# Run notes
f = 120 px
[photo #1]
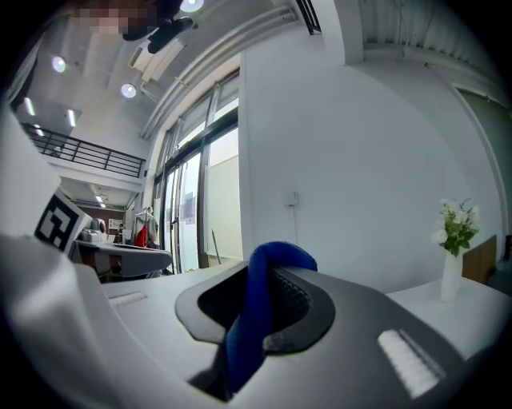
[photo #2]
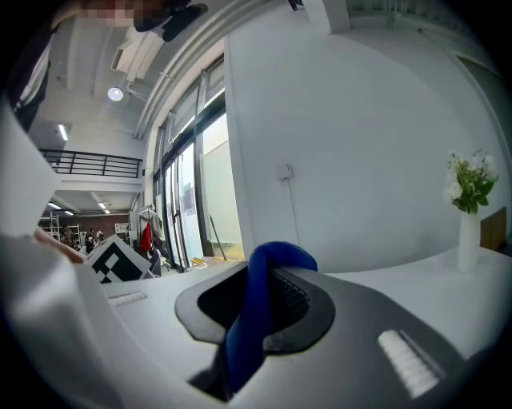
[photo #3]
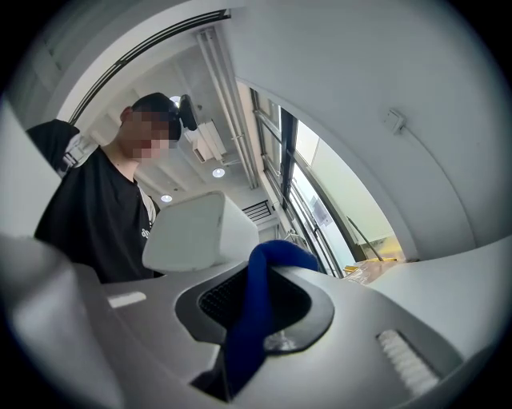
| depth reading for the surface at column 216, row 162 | 14.9 ft |
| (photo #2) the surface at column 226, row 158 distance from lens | 4.2 ft |
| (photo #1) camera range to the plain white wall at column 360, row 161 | 1.7 ft |
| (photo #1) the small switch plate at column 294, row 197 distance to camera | 2.2 ft |
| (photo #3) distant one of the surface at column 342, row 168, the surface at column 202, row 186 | the surface at column 202, row 186 |
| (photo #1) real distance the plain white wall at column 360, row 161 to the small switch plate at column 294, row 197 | 1.4 ft |
